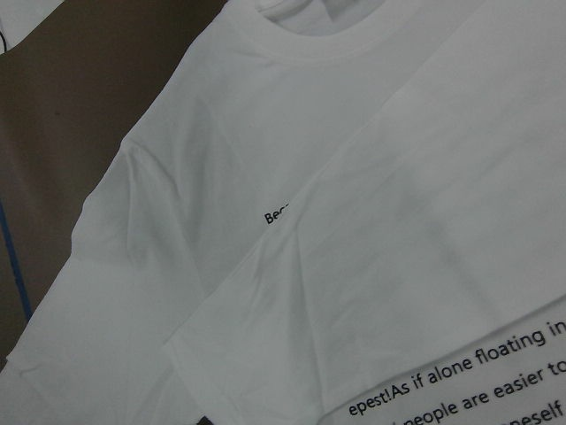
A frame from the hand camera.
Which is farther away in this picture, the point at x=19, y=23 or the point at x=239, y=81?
Between the point at x=19, y=23 and the point at x=239, y=81, the greater distance from the camera belongs to the point at x=19, y=23.
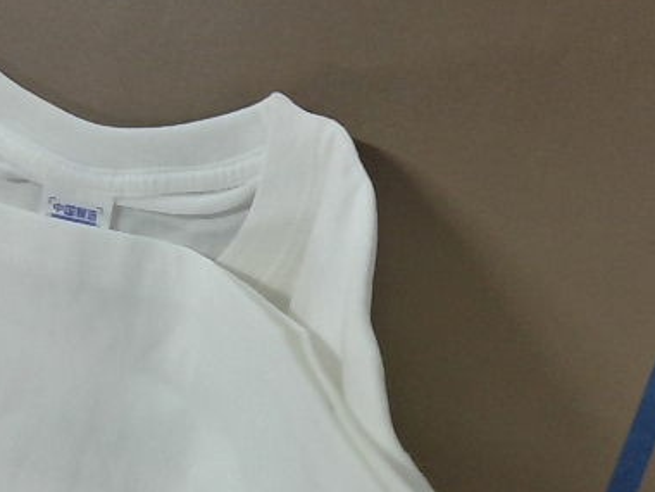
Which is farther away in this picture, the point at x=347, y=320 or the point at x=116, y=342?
Between the point at x=347, y=320 and the point at x=116, y=342, the greater distance from the camera belongs to the point at x=116, y=342.
